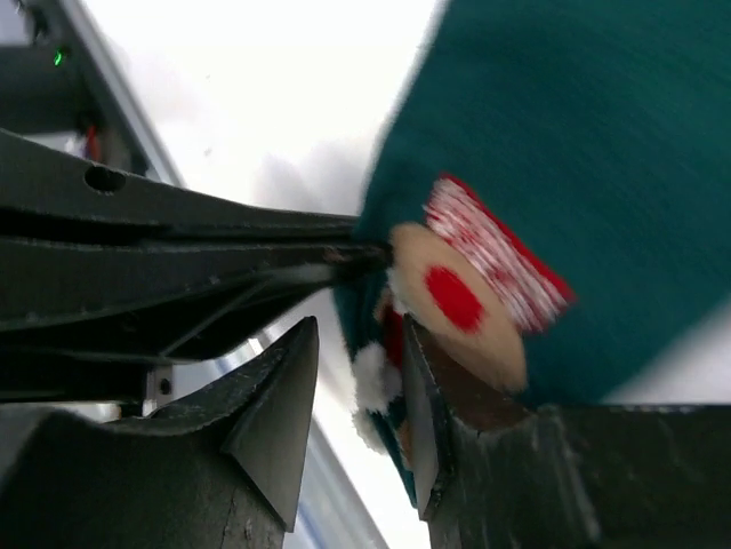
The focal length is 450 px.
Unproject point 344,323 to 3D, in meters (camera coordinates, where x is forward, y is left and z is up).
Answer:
(0.161, 0.011, -0.018)

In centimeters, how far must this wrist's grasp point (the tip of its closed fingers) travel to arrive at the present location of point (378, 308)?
0.9

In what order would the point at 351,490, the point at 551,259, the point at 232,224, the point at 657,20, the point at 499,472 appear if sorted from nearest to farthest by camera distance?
the point at 499,472 → the point at 657,20 → the point at 551,259 → the point at 232,224 → the point at 351,490

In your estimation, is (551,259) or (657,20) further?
(551,259)

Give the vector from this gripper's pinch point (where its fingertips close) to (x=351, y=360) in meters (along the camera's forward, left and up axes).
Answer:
(0.013, 0.003, -0.014)

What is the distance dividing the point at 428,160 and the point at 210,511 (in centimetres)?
8.9

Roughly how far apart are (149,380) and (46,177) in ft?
0.26

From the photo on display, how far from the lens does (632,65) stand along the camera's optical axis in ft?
0.24

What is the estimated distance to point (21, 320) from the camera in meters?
0.10

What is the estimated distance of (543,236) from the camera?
0.318 ft

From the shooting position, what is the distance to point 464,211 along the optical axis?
0.364 ft

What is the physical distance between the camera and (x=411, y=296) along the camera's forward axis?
13.5cm

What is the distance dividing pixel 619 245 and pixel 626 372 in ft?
0.10

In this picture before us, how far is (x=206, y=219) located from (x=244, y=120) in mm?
87

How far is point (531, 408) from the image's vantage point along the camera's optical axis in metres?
0.12

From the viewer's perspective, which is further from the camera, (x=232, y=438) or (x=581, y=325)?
(x=581, y=325)

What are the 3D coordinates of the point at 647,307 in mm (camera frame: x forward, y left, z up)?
(86, -53, -7)

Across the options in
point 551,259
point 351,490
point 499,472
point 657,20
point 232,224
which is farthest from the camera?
point 351,490

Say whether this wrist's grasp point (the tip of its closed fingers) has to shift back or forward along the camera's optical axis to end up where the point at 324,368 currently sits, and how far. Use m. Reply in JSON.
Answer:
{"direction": "forward", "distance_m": 0.061}

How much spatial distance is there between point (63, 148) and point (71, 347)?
0.986 feet

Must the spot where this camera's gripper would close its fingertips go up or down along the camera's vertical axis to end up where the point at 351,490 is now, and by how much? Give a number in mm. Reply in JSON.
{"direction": "down", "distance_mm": 94}

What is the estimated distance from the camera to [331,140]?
0.15 m

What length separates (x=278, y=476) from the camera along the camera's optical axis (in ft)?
0.31

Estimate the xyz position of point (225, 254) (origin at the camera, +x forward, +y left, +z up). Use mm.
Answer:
(122, 41, 5)

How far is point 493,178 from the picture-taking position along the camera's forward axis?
101 mm

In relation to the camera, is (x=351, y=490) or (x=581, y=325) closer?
(x=581, y=325)
